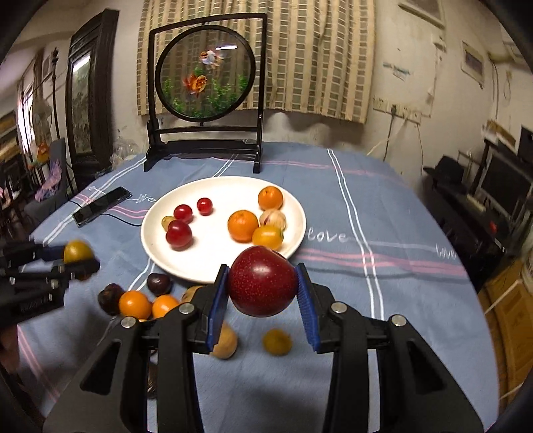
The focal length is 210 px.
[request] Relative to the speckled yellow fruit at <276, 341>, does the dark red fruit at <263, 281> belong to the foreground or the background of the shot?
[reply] the foreground
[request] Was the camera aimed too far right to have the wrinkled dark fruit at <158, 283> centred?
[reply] yes
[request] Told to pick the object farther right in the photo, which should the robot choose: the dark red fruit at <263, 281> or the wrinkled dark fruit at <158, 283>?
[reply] the dark red fruit
